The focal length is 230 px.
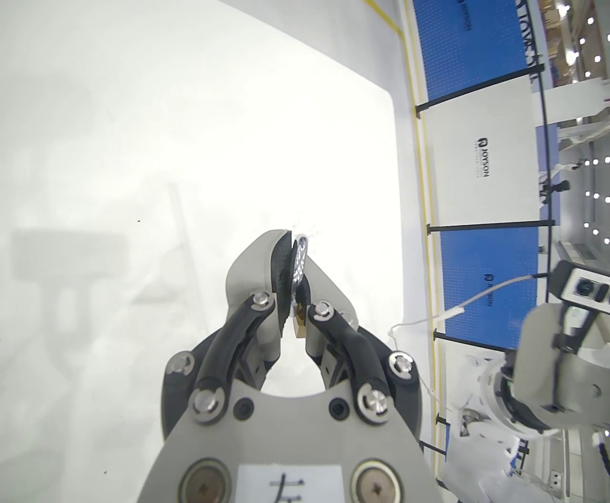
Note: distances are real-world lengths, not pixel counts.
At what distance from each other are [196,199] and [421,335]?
3448 mm

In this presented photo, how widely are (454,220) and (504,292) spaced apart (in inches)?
38.75

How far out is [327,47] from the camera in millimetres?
1428

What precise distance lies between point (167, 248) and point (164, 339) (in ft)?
0.268

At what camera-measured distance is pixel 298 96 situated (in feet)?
0.992

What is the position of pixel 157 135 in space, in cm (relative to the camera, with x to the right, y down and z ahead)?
(-11.9, -9.9, 18.8)

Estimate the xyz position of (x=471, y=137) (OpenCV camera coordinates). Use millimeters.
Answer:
(1840, -1196, 2287)

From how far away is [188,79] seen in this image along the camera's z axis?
203mm

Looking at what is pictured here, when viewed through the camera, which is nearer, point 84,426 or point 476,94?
point 84,426

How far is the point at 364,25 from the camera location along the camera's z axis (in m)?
1.747

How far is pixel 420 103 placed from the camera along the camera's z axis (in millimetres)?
2567

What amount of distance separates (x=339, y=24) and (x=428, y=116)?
1.591 metres

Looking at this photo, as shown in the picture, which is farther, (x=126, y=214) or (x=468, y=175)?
(x=468, y=175)

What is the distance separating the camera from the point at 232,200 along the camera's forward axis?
0.791 ft

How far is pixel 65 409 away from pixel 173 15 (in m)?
0.339

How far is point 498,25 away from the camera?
184.6 cm

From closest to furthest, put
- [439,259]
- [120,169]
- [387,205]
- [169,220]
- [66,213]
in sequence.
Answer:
1. [66,213]
2. [120,169]
3. [169,220]
4. [387,205]
5. [439,259]

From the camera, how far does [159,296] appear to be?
0.643 feet

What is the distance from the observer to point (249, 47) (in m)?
0.246

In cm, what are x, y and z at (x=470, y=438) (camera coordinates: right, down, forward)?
(21.7, 23.3, 26.1)

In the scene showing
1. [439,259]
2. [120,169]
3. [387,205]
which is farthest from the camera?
[439,259]

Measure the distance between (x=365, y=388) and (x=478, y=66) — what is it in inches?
129.76

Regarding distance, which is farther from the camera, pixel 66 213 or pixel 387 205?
pixel 387 205
